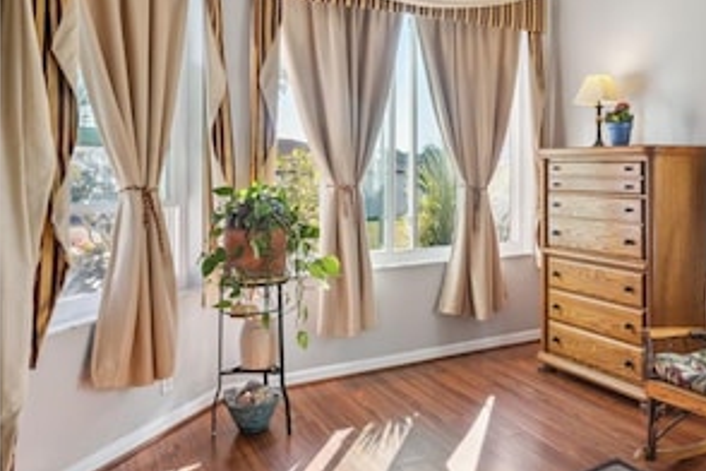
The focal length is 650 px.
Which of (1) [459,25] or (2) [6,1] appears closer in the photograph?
(2) [6,1]

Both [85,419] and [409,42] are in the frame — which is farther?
[409,42]

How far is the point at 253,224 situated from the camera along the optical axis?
120 inches

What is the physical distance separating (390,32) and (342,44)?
31cm

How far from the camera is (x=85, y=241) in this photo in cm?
309

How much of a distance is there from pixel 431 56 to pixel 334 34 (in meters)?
0.66

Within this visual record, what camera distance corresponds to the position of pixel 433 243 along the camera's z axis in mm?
4293

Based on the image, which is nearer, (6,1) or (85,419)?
(6,1)

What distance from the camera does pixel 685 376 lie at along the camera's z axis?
252 cm

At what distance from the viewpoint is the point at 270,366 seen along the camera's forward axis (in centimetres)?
341

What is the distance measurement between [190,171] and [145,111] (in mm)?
577

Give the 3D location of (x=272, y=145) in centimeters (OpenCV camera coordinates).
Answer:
(-40, -50, 360)

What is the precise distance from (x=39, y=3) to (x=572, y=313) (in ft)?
9.67

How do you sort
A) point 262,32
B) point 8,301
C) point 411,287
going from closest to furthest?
1. point 8,301
2. point 262,32
3. point 411,287

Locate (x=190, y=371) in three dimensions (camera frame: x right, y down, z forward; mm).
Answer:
(-755, 648, 3565)

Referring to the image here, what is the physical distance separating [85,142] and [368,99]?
151 centimetres

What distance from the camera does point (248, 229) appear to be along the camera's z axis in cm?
305

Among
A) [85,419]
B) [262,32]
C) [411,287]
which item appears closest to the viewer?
[85,419]

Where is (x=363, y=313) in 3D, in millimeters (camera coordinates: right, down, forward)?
(100, 436, 3920)

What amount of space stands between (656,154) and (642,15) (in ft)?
3.46

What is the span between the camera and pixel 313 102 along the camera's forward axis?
3.72m

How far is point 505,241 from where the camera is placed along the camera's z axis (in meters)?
4.53

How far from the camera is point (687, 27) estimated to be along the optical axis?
10.7 feet
